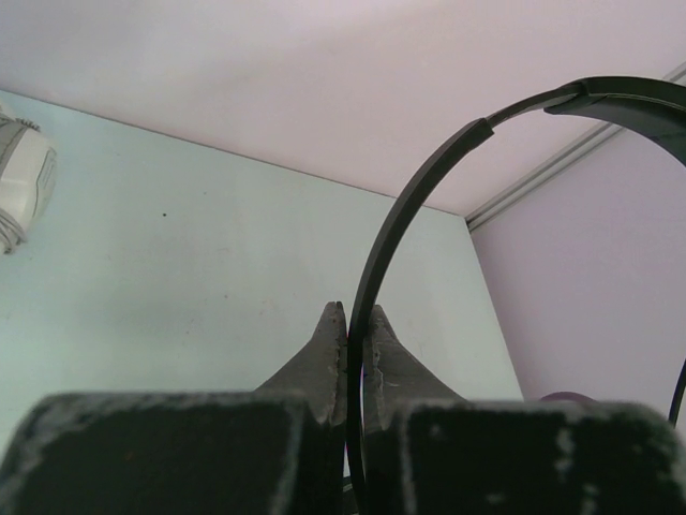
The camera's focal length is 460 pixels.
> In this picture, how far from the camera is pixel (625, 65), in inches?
In this image, the depth of pixel (625, 65) is roughly 27.9 inches.
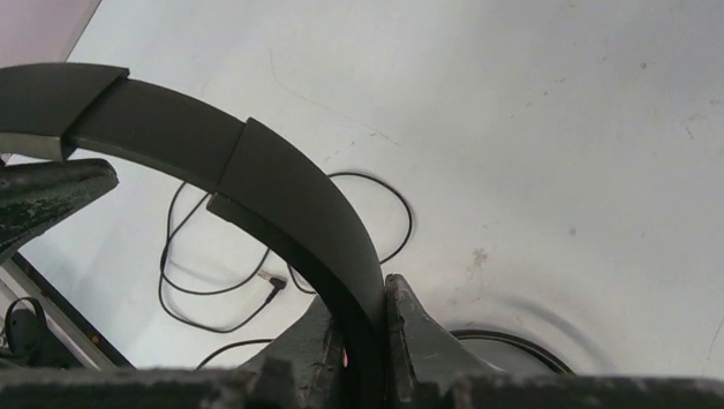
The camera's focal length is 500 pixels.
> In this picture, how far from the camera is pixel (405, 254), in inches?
In this image, the depth of pixel (405, 254) is roughly 15.9 inches.
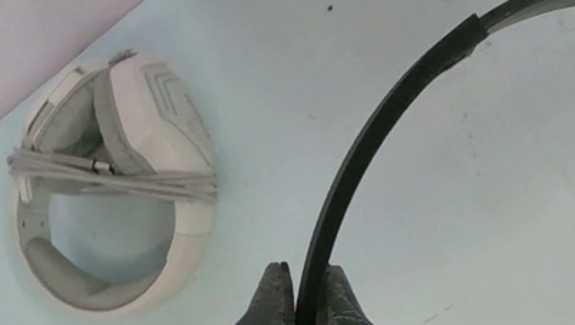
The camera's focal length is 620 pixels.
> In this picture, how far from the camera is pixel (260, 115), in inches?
In this image, the depth of pixel (260, 115) is roughly 20.3 inches.
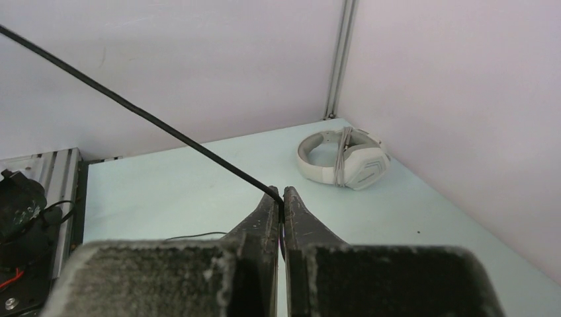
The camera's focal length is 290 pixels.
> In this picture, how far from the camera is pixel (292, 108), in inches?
In this image, the depth of pixel (292, 108) is roughly 35.4 inches.
